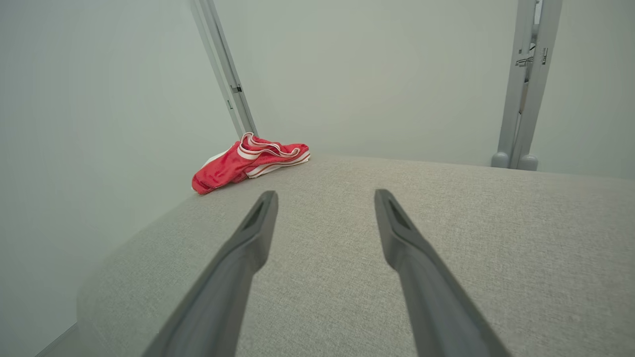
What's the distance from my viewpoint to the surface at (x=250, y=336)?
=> Approximately 24.3cm
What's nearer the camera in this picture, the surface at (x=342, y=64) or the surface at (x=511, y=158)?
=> The surface at (x=511, y=158)
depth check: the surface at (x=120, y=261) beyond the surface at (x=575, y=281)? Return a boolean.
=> True
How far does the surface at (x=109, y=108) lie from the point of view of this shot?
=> Approximately 68.4cm
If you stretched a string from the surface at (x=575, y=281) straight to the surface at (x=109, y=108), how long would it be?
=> Approximately 100.0cm
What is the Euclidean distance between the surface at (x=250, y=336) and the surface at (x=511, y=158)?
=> Approximately 77.5cm
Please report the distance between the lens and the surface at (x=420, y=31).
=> Approximately 64.0cm
